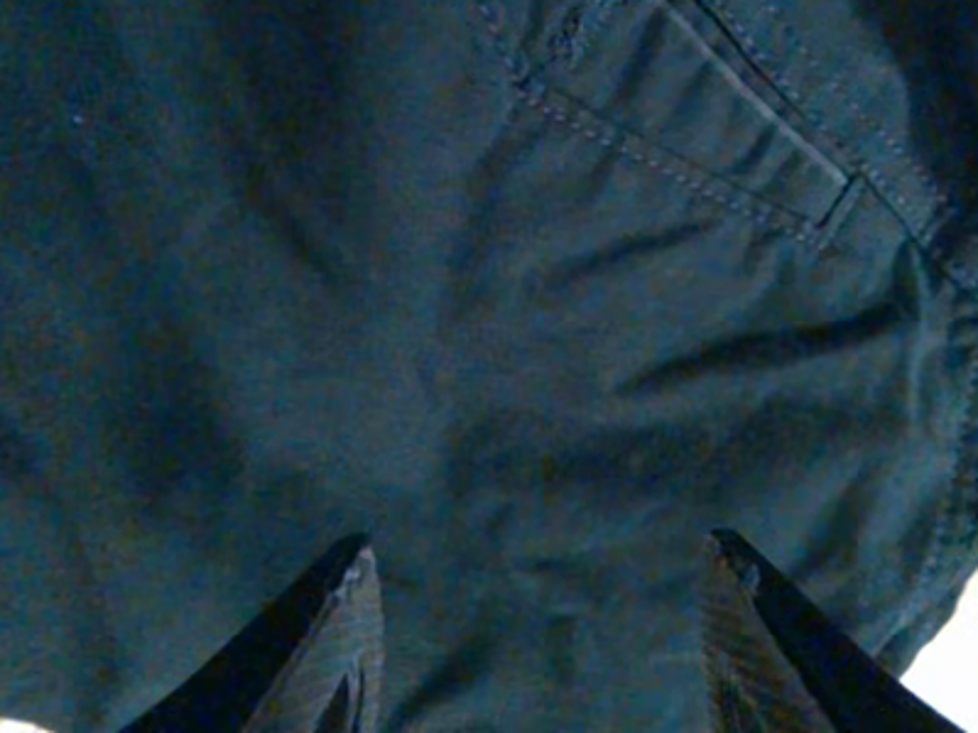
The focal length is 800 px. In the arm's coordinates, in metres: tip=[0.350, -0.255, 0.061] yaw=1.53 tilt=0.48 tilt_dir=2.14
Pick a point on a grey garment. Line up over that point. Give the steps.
Grey garment: at (334, 209)
Where the gripper would land: (410, 408)
Gap right in the image ≈ -0.013 m
Gap up in the image ≈ 0.039 m
Image right, in the arm's axes = (cos(yaw), sin(yaw)) = (cos(1.53), sin(1.53)) = (0.041, 0.999)
Image up, in the arm's axes = (-sin(yaw), cos(yaw)) = (-0.999, 0.041)
Move = gap right × image right + gap up × image up = -0.013 × (0.041, 0.999) + 0.039 × (-0.999, 0.041) = (-0.039, -0.011) m
New position = tip + move = (0.350, -0.255) + (-0.039, -0.011) = (0.311, -0.266) m
Length of the move = √((-0.039)² + (-0.011)²) = 0.041 m
Lined up before the move (within 0.02 m)? 0.041 ≥ 0.02, so no
